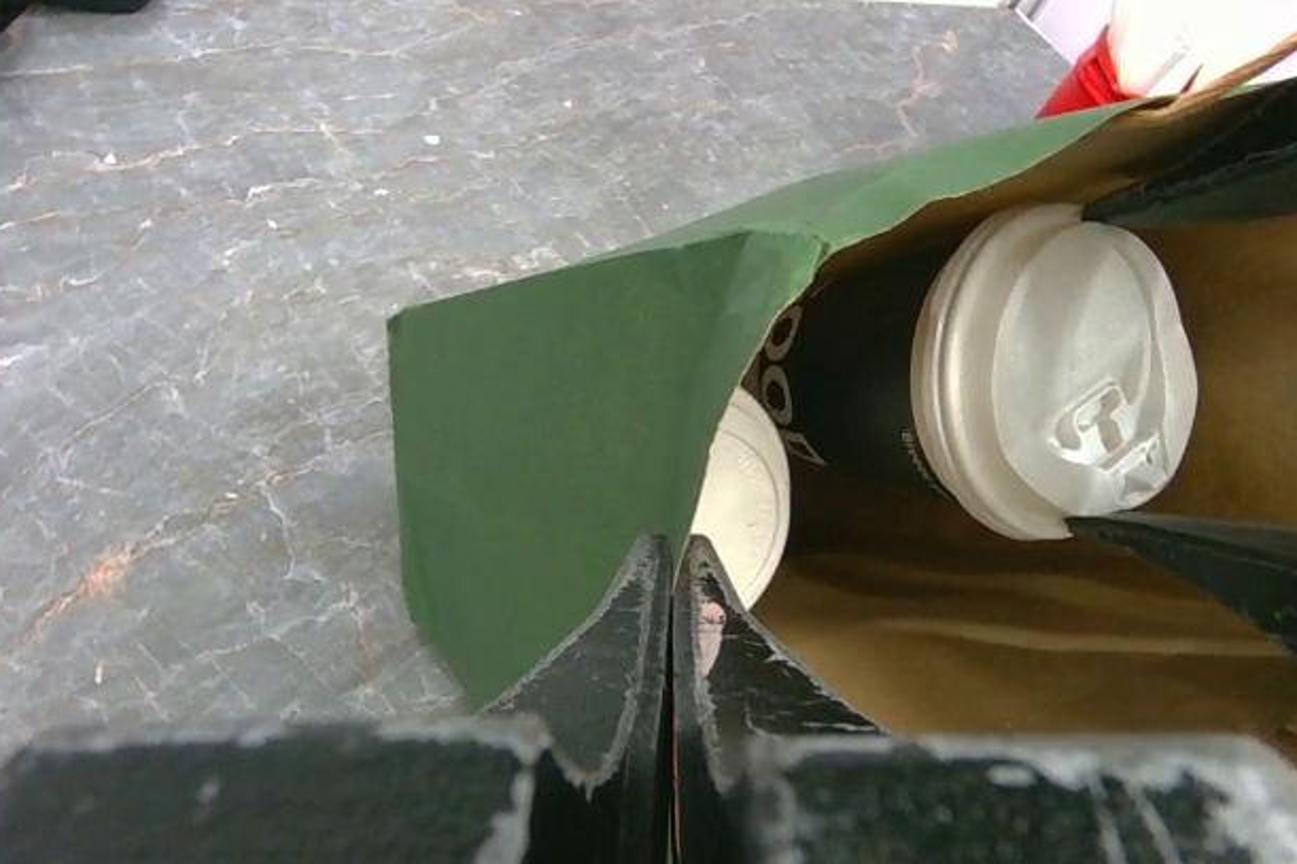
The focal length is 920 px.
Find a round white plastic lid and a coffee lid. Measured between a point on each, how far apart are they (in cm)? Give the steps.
Round white plastic lid: pixel (741, 504), depth: about 25.4 cm
Coffee lid: pixel (1056, 364), depth: about 22.9 cm
Offset in the image plane: about 8.5 cm
Depth offset = 25.4 - 22.9 = 2.5 cm
Total distance = sqrt(offset in the image plane^2 + depth offset^2) = sqrt(8.5^2 + 2.5^2) = 8.9 cm
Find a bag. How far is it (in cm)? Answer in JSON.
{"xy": [1098, 667], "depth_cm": 24.4}
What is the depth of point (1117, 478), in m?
0.233
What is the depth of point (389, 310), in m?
0.436
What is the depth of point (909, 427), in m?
0.242
